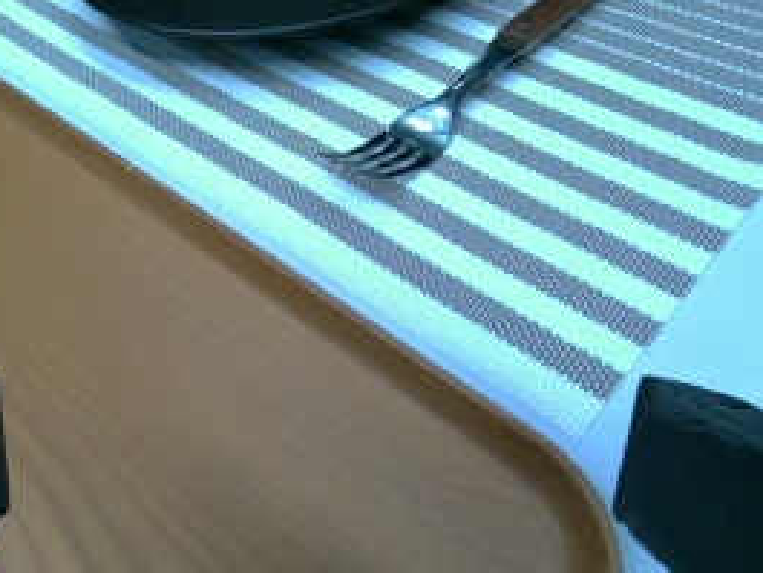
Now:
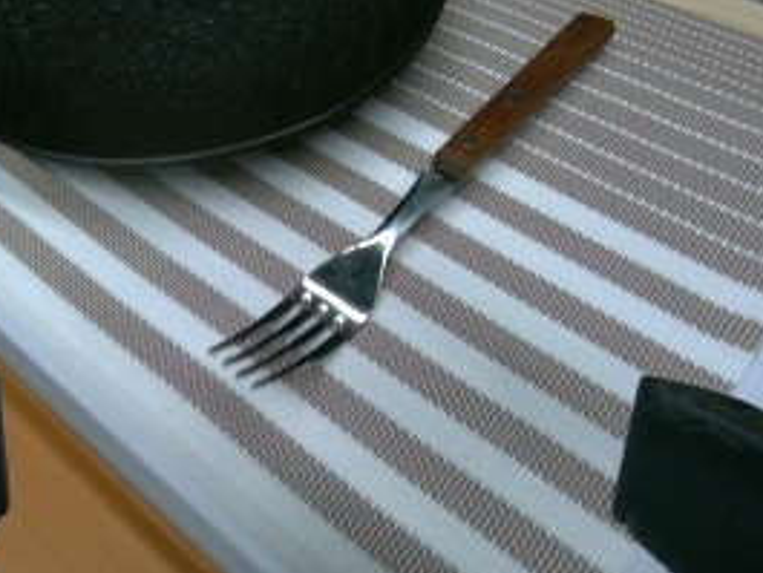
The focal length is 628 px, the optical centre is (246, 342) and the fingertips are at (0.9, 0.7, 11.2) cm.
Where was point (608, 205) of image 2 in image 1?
[648, 74]
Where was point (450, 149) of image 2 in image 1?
[509, 27]
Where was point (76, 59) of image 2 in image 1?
out of view
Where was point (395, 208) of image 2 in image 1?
[459, 78]
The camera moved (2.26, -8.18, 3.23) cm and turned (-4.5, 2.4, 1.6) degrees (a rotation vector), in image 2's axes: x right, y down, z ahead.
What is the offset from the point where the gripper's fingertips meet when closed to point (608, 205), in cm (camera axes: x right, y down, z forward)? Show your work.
Match in image 1: (648, 74)
Lens distortion: small
Without the rotation = (648, 74) rotated by (4.5, -2.4, -1.6) degrees = (618, 10)
Parallax in y = 10 - 205 = -195 px
Pixels from centre = 10 - 342 = -332 px
Depth = (focal length * move down - pixels from centre * move ahead) / parallax = (628 * (-8.18) - (-332) * 3.23) / (-195) = (-5137.04 - (-1072.36)) / (-195) = -4064.68 / (-195) = 20.8 cm
Right of the camera ~ 12.1 cm
Down from the camera ~ -4.6 cm
Offset = (right, down, depth) - fingertips = (12.1, -4.6, 20.8) - (0.9, 0.7, 11.2) = (11.2, -5.3, 9.6) cm
Between the fingers? no
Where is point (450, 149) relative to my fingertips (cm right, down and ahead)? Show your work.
Match in image 1: (509, 27)
Lens distortion: small
Without the rotation = (509, 27) rotated by (4.5, -2.4, -1.6) degrees = (480, -39)
Parallax in y = -39 - 149 = -188 px
Pixels from centre = -39 - 342 = -381 px
Depth = (focal length * move down - pixels from centre * move ahead) / parallax = (628 * (-8.18) - (-381) * 3.23) / (-188) = (-5137.04 - (-1230.63)) / (-188) = -3906.41 / (-188) = 20.8 cm
Right of the camera = (x - centre x) * depth / focal length = (450 - 246) * 20.8 / 628 = 6.8 cm
Down from the camera = (y - centre y) * depth / focal length = (149 - 342) * 20.8 / 628 = -6.4 cm
Offset = (right, down, depth) - fingertips = (6.8, -6.4, 20.8) - (0.9, 0.7, 11.2) = (5.9, -7.1, 9.6) cm
Between the fingers? no
